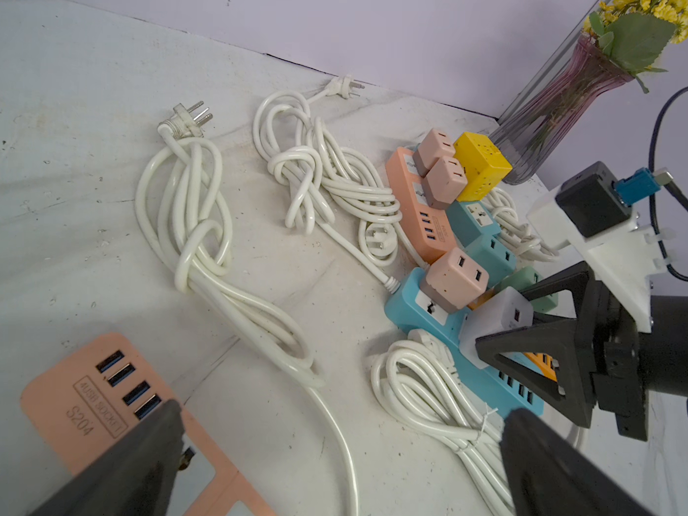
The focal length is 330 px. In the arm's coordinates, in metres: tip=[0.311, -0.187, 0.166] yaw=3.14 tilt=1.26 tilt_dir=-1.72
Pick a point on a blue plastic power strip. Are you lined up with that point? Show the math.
Blue plastic power strip: pixel (412, 309)
Going straight down, the gripper lands at: (248, 497)
Gap right in the picture ~ 0.117 m
Gap up in the picture ~ 0.132 m
Picture right, in the arm's axes = (cos(yaw), sin(yaw)) = (cos(3.14), sin(3.14)) = (-1.000, 0.002)
Picture up, in the arm's axes = (-sin(yaw), cos(yaw)) = (-0.002, -1.000)
Move = gap right * picture right + gap up * picture up = 0.117 * (-1.000, 0.002) + 0.132 * (-0.002, -1.000) = (-0.117, -0.132) m
New position = tip + move = (0.311, -0.187) + (-0.117, -0.132) = (0.194, -0.319) m
Distance to move = sqrt((-0.117)**2 + (-0.132)**2) = 0.176 m
Lined up (within 0.02 m)? 0.176 >= 0.02, so no
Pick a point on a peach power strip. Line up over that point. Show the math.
Peach power strip: pixel (94, 396)
Going straight down, the gripper lands at: (248, 497)
Gap right in the picture ~ -0.089 m
Gap up in the picture ~ 0.034 m
Picture right, in the arm's axes = (cos(yaw), sin(yaw)) = (cos(3.14), sin(3.14)) = (-1.000, 0.002)
Picture up, in the arm's axes = (-sin(yaw), cos(yaw)) = (-0.002, -1.000)
Move = gap right * picture right + gap up * picture up = -0.089 * (-1.000, 0.002) + 0.034 * (-0.002, -1.000) = (0.089, -0.034) m
New position = tip + move = (0.311, -0.187) + (0.089, -0.034) = (0.400, -0.221) m
Distance to move = sqrt(0.089**2 + (-0.034)**2) = 0.095 m
Lined up before the move (within 0.02 m)? 0.095 >= 0.02, so no
